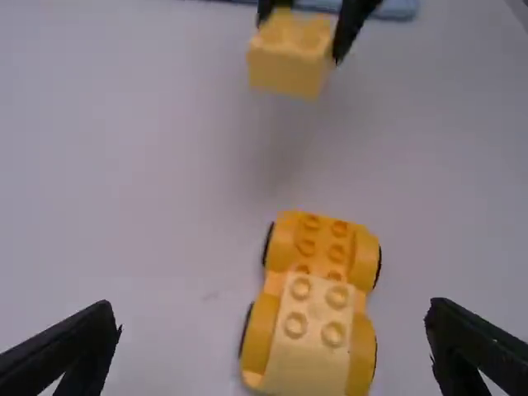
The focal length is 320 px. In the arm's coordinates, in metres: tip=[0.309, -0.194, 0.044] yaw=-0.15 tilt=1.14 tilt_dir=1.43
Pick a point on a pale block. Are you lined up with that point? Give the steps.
Pale block: at (313, 355)
Spot straight below the gripper: (275, 355)
Offset right in the image ≈ 0.015 m
Offset up in the image ≈ 0.000 m
Image right, in the arm's axes = (cos(yaw), sin(yaw)) = (cos(-0.15), sin(-0.15)) = (0.989, -0.149)
Image up, in the arm's axes = (-sin(yaw), cos(yaw)) = (0.149, 0.989)
Move = offset right * image right + offset up * image up = 0.015 * (0.989, -0.149) + 0.000 * (0.149, 0.989) = (0.015, -0.002) m
Target = tip + move = (0.309, -0.194) + (0.015, -0.002) = (0.324, -0.196) m
Length of the move = sqrt(0.015^2 + (-0.002)^2) = 0.015 m
Lined up (within 0.02 m)? 0.015 < 0.02, so yes
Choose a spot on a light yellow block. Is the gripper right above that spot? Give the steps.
Light yellow block: at (286, 68)
Spot straight below the gripper: (275, 355)
Offset right in the image ≈ 0.007 m
Offset up in the image ≈ 0.091 m
Image right, in the arm's axes = (cos(yaw), sin(yaw)) = (cos(-0.15), sin(-0.15)) = (0.989, -0.149)
Image up, in the arm's axes = (-sin(yaw), cos(yaw)) = (0.149, 0.989)
Move = offset right * image right + offset up * image up = 0.007 * (0.989, -0.149) + 0.091 * (0.149, 0.989) = (0.020, 0.089) m
Target = tip + move = (0.309, -0.194) + (0.020, 0.089) = (0.329, -0.105) m
Length of the move = sqrt(0.020^2 + 0.089^2) = 0.091 m
Lined up (within 0.02 m)? 0.091 >= 0.02, so no
